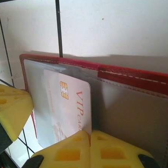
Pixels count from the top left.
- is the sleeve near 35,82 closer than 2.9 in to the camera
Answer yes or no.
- No
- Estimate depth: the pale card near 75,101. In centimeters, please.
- 9.3 cm
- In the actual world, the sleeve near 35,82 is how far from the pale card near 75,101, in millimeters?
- 57 mm
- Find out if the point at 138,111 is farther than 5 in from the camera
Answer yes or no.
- No
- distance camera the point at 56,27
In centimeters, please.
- 10.6 cm
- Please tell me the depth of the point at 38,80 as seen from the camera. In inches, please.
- 5.1 in
